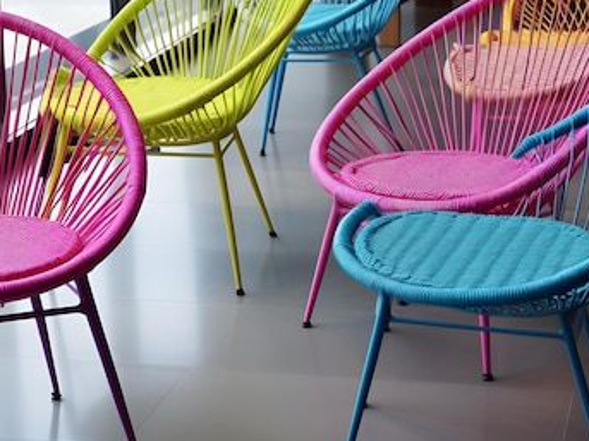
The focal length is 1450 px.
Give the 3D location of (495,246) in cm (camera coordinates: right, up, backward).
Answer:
(34, -4, -247)

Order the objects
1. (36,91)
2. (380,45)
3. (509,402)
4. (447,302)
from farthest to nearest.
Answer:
1. (380,45)
2. (36,91)
3. (509,402)
4. (447,302)

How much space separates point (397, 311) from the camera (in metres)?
3.33

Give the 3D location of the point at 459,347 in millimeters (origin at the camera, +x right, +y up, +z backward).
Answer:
(352, -271, -3102)

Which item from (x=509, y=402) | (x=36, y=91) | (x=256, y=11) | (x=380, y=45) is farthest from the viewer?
(x=380, y=45)

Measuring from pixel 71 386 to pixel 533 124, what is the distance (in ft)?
3.86

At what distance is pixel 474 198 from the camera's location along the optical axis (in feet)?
9.01

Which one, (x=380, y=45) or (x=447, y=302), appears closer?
(x=447, y=302)

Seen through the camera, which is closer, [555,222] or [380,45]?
[555,222]

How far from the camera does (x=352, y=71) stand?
599cm

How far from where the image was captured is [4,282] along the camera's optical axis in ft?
7.45

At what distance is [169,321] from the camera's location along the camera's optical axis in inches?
128

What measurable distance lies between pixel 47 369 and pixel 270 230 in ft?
3.39

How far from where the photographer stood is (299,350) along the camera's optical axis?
10.1 ft

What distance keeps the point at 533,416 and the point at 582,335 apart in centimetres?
46

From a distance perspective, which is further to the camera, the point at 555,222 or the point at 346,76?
the point at 346,76

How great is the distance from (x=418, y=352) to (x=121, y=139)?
805 mm

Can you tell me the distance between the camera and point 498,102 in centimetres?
341

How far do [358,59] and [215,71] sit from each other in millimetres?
771

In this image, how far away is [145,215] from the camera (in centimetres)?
405

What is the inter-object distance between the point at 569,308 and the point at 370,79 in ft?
3.36

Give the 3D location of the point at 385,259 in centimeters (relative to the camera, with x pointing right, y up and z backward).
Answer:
(15, -7, -240)

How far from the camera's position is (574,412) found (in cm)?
277
